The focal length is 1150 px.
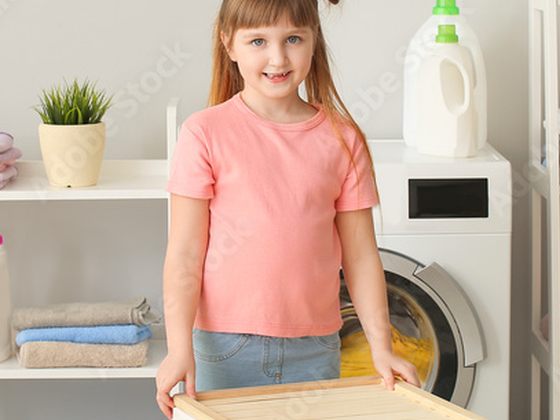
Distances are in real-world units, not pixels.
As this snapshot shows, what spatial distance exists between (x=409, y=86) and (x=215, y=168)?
82 cm

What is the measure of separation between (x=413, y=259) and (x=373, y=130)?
1.37 feet

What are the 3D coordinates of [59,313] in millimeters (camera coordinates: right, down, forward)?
(-439, 205, 2300)

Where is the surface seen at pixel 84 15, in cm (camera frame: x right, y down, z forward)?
(-43, -42, 248)

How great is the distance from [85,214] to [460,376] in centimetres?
88

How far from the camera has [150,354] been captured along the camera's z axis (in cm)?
233

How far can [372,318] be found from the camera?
1.67 m

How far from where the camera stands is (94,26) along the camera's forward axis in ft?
8.15

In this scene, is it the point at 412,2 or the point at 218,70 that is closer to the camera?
the point at 218,70

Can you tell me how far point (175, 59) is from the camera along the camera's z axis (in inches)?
98.2

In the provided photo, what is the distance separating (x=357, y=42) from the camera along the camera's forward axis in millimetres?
2512

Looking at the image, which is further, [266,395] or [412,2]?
[412,2]

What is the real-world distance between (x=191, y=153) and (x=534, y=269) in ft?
3.67

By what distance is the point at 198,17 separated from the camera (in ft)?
8.14

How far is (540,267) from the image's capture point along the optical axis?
99.9 inches

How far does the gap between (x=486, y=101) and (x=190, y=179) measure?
3.18 feet

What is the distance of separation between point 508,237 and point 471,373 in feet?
0.90

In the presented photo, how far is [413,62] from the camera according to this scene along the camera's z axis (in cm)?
233

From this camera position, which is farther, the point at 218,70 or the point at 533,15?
the point at 533,15

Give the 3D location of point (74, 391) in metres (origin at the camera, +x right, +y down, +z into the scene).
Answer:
(-0.46, 0.41, 2.61)

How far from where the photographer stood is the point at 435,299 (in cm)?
225
